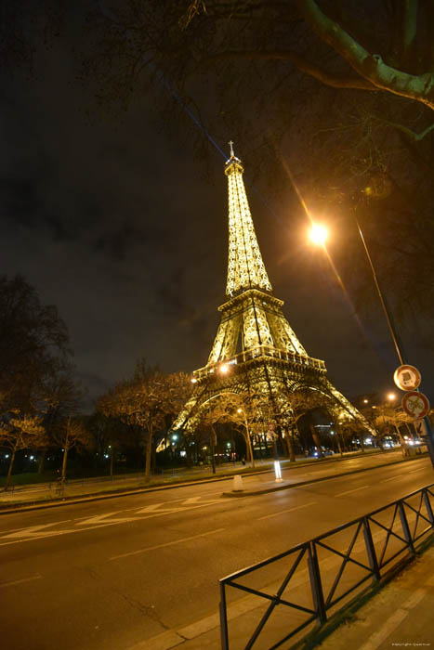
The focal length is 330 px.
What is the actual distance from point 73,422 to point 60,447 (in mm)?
12047

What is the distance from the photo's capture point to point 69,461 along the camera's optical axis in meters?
46.5

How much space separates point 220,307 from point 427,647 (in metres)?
56.5

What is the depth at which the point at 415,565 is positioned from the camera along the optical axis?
498 cm

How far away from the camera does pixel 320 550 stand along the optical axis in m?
6.91

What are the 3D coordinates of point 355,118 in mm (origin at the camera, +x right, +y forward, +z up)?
(2779, 6641, 4151)

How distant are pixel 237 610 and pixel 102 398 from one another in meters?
26.2

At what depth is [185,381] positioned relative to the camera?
88.3ft

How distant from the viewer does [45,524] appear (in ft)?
38.0

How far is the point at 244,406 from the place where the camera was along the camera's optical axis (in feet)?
107

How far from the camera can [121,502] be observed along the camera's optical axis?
52.9 ft

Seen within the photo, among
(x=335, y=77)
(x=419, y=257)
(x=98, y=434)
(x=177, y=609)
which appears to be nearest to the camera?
(x=177, y=609)

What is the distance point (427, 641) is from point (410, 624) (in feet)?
0.95

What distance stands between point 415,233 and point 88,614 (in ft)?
41.1

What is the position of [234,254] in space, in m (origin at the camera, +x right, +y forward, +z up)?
(3.31, 62.03, 13.16)

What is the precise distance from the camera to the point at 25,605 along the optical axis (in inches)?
193

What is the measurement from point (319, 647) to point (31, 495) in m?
26.7

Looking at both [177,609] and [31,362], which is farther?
[31,362]

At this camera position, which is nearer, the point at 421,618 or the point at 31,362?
the point at 421,618

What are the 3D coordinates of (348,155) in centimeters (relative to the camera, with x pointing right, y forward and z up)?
(306, 773, 397)

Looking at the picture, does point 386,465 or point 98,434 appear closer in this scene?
point 386,465

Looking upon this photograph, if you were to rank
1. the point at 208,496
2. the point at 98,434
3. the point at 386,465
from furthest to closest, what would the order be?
1. the point at 98,434
2. the point at 386,465
3. the point at 208,496

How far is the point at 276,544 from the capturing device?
7047mm
